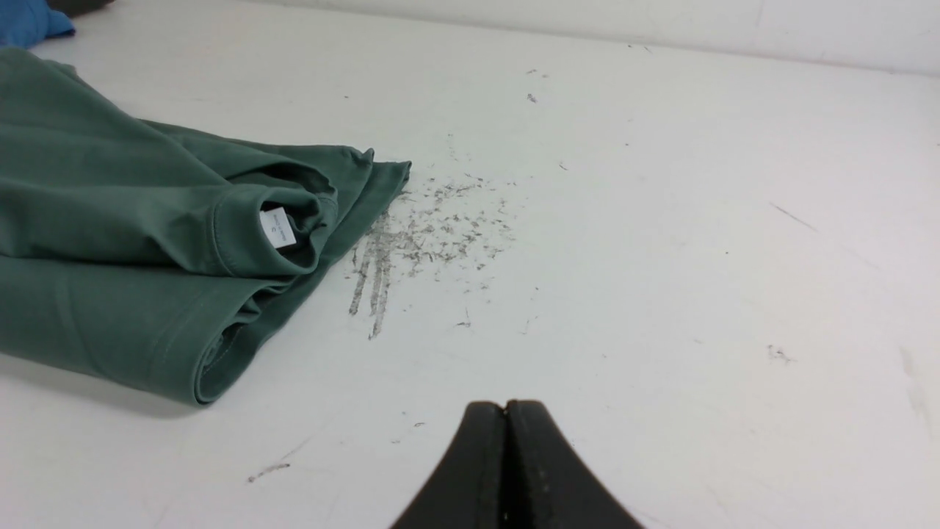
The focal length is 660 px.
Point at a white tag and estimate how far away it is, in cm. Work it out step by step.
Position in the image: (277, 226)
Endpoints: (270, 210), (283, 247)
Size in pixels = √((283 - 270)² + (247 - 210)²) = 39 px
Physical size ≈ 2.0 cm
Depth = focal length · physical size / size in pixels = 660 · 2.0 / 39 = 33.8 cm
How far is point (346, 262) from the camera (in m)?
0.39
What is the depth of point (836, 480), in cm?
28.5
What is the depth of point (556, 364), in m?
0.33
